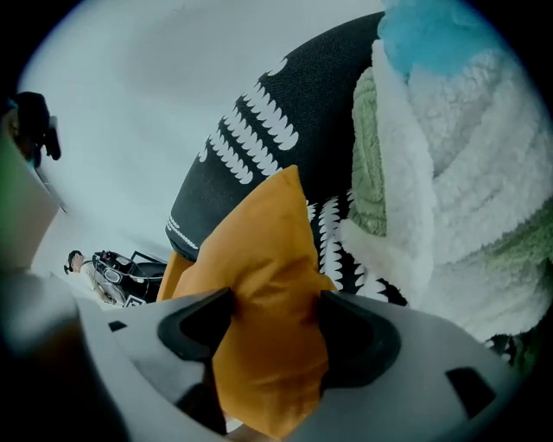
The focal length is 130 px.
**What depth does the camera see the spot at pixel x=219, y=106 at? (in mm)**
238 mm

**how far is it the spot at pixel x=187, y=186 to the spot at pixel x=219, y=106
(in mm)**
267 mm

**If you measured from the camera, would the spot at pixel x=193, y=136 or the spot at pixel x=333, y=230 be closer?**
the spot at pixel x=333, y=230

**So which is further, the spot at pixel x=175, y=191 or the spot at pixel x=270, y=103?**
the spot at pixel x=175, y=191

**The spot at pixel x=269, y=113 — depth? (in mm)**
200 mm

